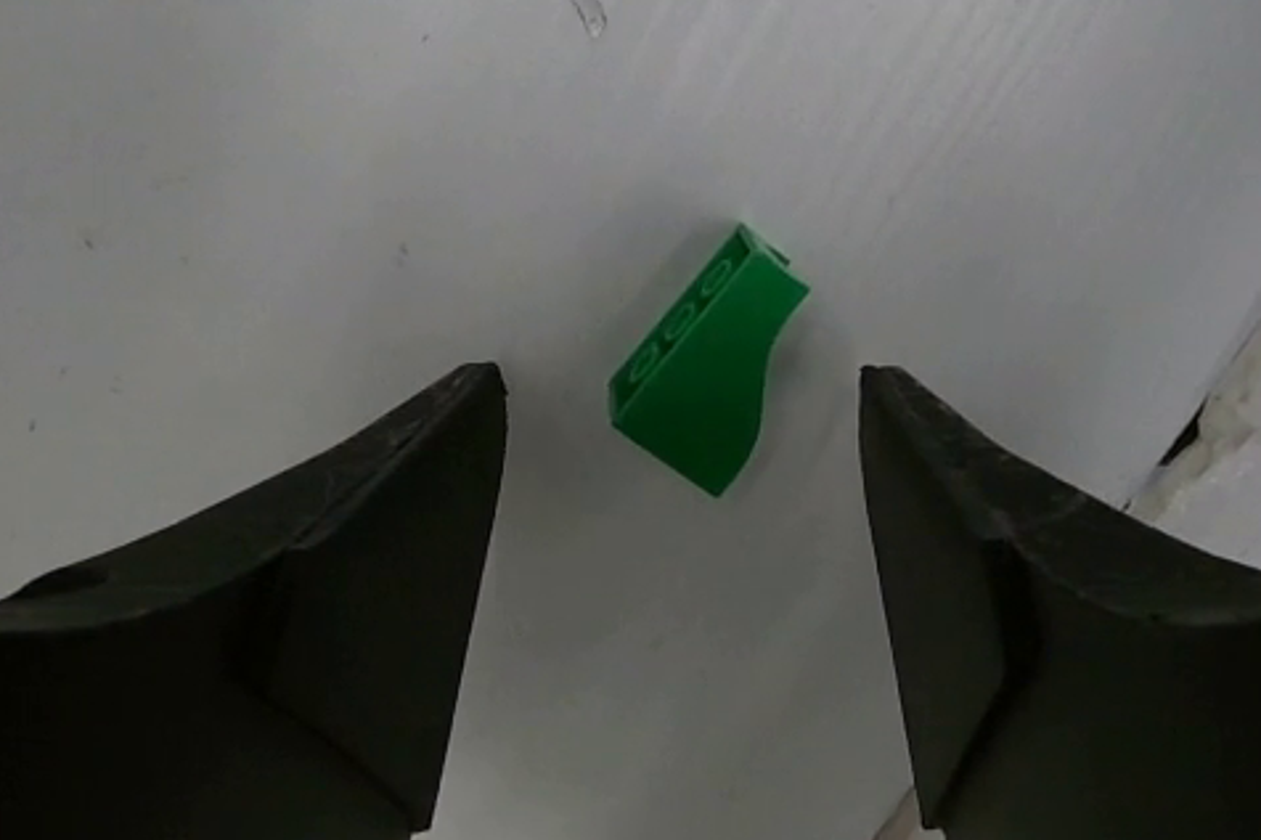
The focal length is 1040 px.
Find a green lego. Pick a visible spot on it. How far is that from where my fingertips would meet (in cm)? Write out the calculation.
Where the fingertips would meet: at (674, 387), depth ≈ 14.9 cm
Green lego: at (687, 398), depth ≈ 14.0 cm
Forward = object depth - fingertip depth = 14.0 - 14.9 = -0.9 cm
Right of the fingertips ≈ 0.2 cm
Down from the fingertips ≈ 0.1 cm
Distance = sqrt(forward^2 + right^2 + down^2) = sqrt((-0.9)^2 + 0.2^2 + 0.1^2) = 0.9 cm
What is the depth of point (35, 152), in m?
0.136
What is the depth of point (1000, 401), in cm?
16.3
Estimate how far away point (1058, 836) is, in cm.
7.1
